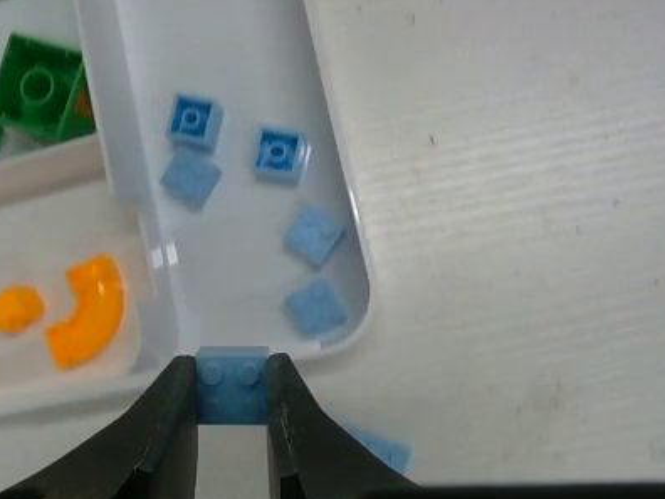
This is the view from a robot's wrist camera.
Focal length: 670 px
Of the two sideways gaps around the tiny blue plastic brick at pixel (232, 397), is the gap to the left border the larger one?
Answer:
No
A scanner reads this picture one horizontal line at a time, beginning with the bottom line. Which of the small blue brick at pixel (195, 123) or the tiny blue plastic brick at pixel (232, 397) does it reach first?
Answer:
The tiny blue plastic brick
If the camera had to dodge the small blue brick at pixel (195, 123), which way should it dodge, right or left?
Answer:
Right
